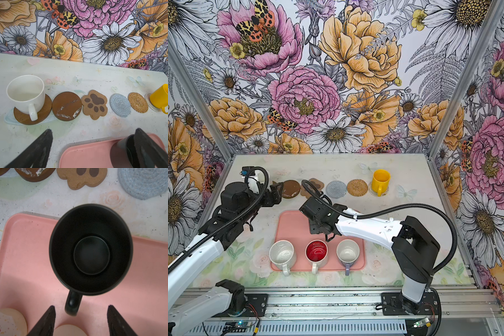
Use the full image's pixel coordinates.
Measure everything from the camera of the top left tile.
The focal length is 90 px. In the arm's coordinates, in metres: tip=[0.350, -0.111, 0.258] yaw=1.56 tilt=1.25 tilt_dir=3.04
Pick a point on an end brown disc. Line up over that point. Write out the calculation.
End brown disc: pixel (21, 116)
Where the gripper would land: (69, 163)
Error right in the picture ~ -0.164 m
Error up in the picture ~ 0.102 m
Picture right, in the arm's axes = (cos(yaw), sin(yaw)) = (cos(1.56), sin(1.56)) = (0.011, 1.000)
Picture up, in the arm's axes = (-sin(yaw), cos(yaw)) = (-1.000, 0.011)
Move = error right * picture right + error up * picture up = -0.164 * (0.011, 1.000) + 0.102 * (-1.000, 0.011) = (-0.104, -0.163) m
Target = tip + move = (0.350, -0.111) + (-0.104, -0.163) = (0.246, -0.274) m
Distance to move = sqrt((-0.104)**2 + (-0.163)**2) = 0.193 m
Lined up to begin with (within 0.02 m)? 0.193 >= 0.02, so no
